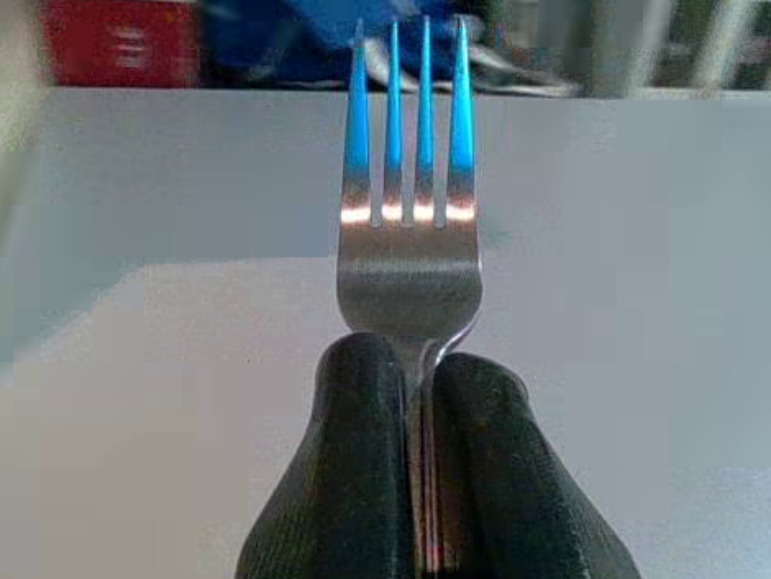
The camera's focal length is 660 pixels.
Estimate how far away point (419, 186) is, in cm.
13.2
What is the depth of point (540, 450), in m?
0.07
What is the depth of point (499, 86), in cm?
96.6
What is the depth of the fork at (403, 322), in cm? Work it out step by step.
Physical span ~ 2.2 cm
Edges: (350, 326), (475, 319)
Span in the image = sqrt((475 - 350)**2 + (326 - 319)**2) = 125 px
Depth = focal length * physical span / span in the image = 660 * 2.2 / 125 = 11.6 cm
